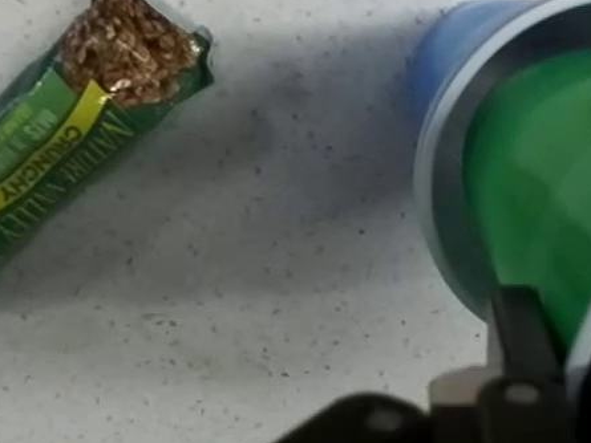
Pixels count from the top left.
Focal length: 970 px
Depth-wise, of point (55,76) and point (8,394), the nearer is point (55,76).
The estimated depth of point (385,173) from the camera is 36 cm.
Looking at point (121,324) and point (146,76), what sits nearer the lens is point (146,76).
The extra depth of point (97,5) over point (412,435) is 20 cm.
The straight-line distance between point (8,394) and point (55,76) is 13 cm.
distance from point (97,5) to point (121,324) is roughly 12 cm
